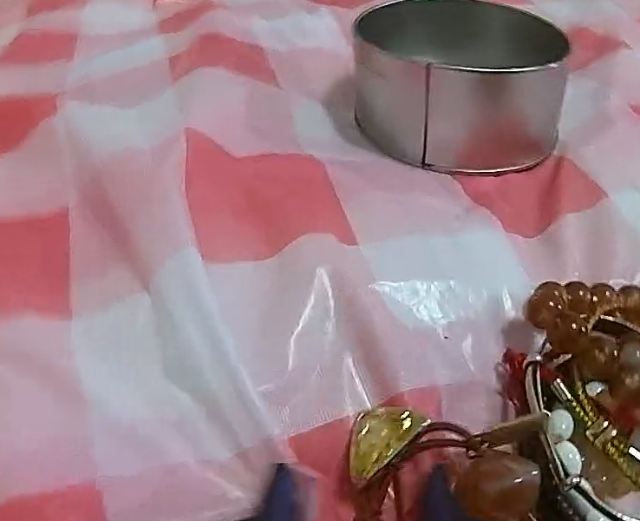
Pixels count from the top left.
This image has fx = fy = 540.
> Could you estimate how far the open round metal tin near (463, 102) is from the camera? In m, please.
0.198m.
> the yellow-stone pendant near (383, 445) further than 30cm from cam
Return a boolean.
False
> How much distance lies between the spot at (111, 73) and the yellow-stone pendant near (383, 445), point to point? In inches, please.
9.2in.
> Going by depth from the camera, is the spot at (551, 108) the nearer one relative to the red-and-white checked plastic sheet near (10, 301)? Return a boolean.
False
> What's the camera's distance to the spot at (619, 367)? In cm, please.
13.4cm.
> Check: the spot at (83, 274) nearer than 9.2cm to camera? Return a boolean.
False
